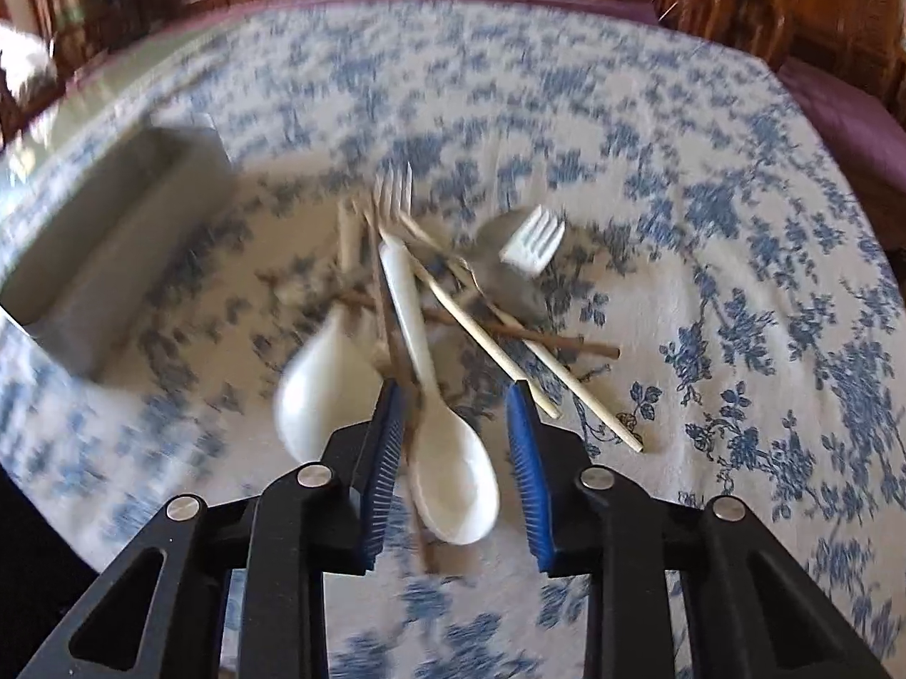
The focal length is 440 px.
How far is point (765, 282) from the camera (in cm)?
23.7
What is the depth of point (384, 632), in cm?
13.4
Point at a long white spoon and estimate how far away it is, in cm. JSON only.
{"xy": [450, 476], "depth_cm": 16.7}
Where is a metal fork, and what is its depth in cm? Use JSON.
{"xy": [392, 185], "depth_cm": 30.3}
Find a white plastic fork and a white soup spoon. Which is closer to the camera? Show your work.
White plastic fork: at (533, 240), depth ≈ 24.1 cm
White soup spoon: at (322, 383), depth ≈ 18.2 cm
Depths: 18.2 < 24.1
Answer: white soup spoon
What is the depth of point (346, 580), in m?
0.148
